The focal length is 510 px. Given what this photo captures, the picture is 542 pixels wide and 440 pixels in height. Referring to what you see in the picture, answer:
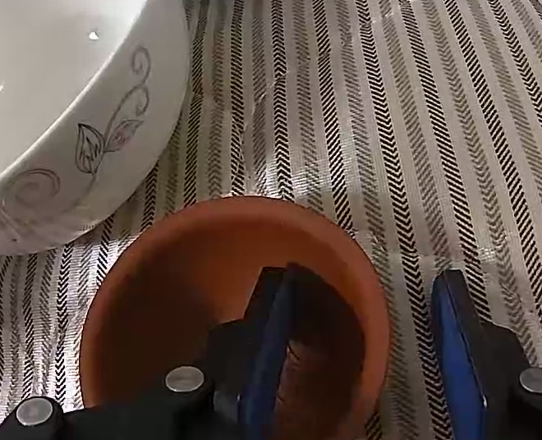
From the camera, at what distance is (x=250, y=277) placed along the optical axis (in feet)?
0.42

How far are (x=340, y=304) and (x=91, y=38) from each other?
0.13 m

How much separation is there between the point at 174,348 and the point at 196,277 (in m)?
0.02

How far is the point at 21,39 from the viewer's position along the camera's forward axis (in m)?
0.17

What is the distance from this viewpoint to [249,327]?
95mm

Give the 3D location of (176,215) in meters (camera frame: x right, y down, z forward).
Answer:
(-0.023, -0.001, 0.124)

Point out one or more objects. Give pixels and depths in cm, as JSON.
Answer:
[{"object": "terracotta-coloured bowl", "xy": [188, 295], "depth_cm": 12.7}]

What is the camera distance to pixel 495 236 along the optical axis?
12.3 centimetres

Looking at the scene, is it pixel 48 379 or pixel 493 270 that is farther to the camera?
pixel 48 379

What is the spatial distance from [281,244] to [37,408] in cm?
6.7

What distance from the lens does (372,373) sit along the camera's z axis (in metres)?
0.09

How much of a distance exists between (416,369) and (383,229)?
0.04 m

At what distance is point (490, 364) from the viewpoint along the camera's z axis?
0.08 metres

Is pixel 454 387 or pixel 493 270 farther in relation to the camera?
pixel 493 270

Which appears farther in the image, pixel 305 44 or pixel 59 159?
pixel 305 44

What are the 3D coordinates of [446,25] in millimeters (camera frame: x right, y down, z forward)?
(59, -67, 156)

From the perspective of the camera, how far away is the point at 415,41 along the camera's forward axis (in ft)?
0.52

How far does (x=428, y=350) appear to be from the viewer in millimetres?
117
